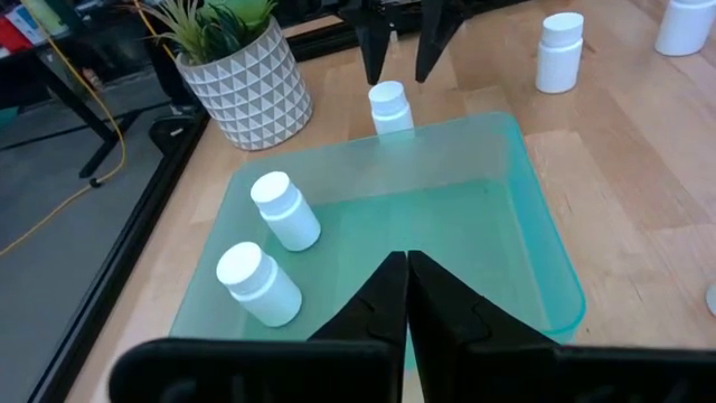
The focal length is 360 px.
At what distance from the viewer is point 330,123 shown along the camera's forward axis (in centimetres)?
47.2

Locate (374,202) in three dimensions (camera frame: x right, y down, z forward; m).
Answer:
(0.013, -0.003, 0.356)

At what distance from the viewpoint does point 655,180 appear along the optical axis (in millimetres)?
289

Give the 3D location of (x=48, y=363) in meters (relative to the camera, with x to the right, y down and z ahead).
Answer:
(-0.272, 0.137, 0.313)

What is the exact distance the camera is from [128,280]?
0.382 m

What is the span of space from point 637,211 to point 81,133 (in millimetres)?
3556

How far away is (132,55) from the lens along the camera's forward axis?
2983 millimetres

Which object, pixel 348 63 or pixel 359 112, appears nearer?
pixel 359 112

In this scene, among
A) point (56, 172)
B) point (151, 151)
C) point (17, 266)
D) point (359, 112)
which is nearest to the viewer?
point (359, 112)

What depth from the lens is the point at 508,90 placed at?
16.45 inches

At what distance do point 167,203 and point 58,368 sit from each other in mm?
207

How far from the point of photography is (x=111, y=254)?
393 mm

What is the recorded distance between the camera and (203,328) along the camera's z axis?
0.852 ft

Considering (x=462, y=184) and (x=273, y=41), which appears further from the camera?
(x=273, y=41)

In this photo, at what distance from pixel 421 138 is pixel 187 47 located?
281 mm

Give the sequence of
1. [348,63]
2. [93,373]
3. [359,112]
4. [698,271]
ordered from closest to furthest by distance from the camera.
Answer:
[698,271]
[93,373]
[359,112]
[348,63]

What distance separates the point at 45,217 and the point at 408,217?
2.644m

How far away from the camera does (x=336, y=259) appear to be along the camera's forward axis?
325mm

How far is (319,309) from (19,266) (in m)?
2.389

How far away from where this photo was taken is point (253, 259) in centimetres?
25.6

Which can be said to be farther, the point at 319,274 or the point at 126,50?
the point at 126,50

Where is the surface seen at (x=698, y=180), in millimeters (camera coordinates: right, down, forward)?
(262, -19, 279)

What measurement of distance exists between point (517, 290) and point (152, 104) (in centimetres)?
318.8
